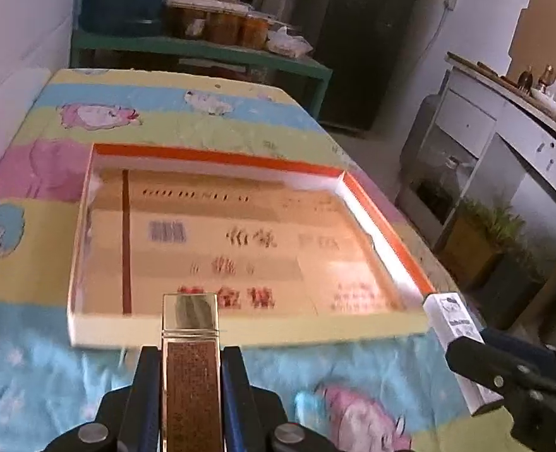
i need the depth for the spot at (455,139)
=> approx. 146.7 centimetres
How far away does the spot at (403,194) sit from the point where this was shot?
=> approx. 177.1 centimetres
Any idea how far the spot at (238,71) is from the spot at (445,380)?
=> approx. 179.7 centimetres
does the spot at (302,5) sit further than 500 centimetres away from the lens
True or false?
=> false
